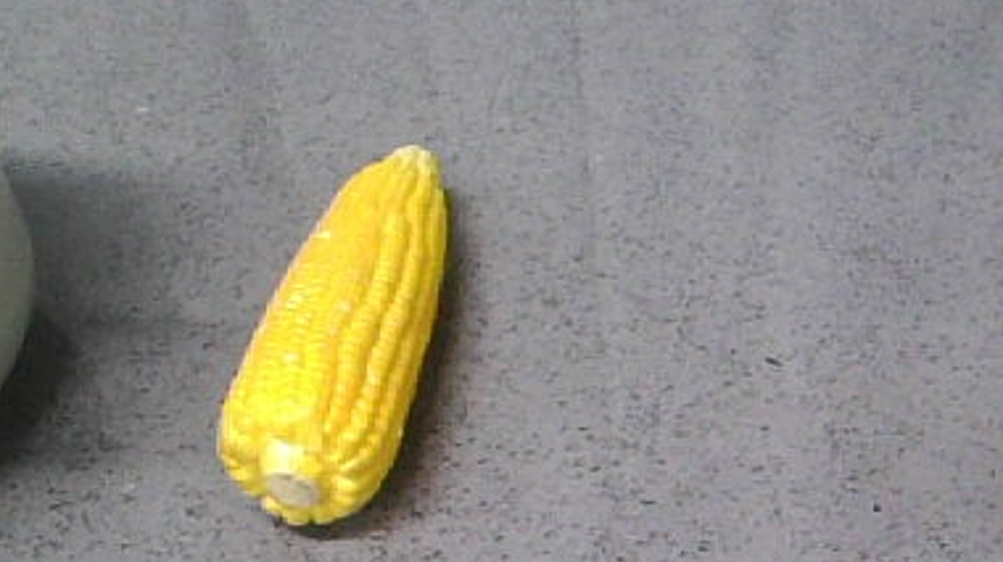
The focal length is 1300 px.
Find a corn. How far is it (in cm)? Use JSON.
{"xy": [325, 383], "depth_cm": 37.8}
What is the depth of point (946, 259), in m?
0.492
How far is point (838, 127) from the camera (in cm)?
56.4
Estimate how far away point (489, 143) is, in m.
0.558
